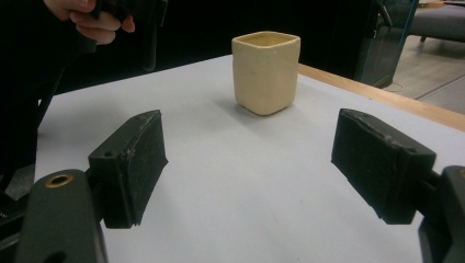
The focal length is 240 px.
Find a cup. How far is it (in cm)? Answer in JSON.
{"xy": [267, 70], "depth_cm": 33.4}
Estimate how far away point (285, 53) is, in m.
0.34
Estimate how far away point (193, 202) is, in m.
0.24
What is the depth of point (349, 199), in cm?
23.6
